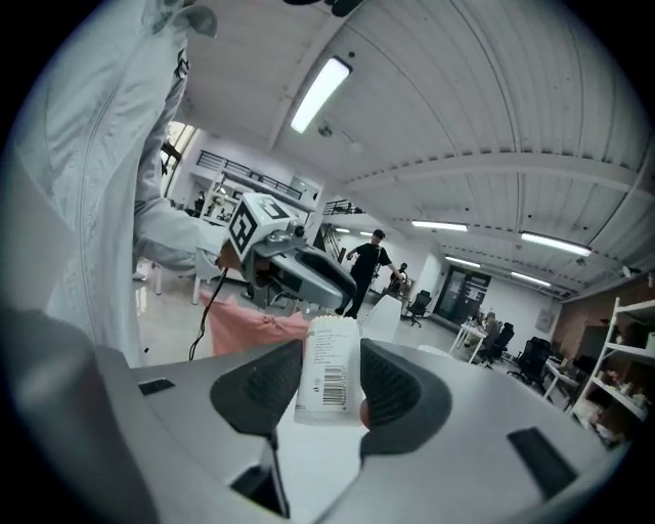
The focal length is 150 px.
Which of the spot at pixel (296, 320) and the spot at pixel (381, 159) is at the front, depth-wise? Answer in a sentence. -> Weighing the spot at pixel (296, 320) against the spot at pixel (381, 159) for camera distance, the nearer is the spot at pixel (296, 320).
Can you tell if the spot at pixel (358, 160) is closer to the camera than the spot at pixel (281, 229)? Return a boolean. -> False
Using depth, how far is the spot at pixel (296, 320) from the spot at pixel (358, 160)? Answer in a sentence. -> The segment joining the spot at pixel (296, 320) and the spot at pixel (358, 160) has a length of 120.4 inches.
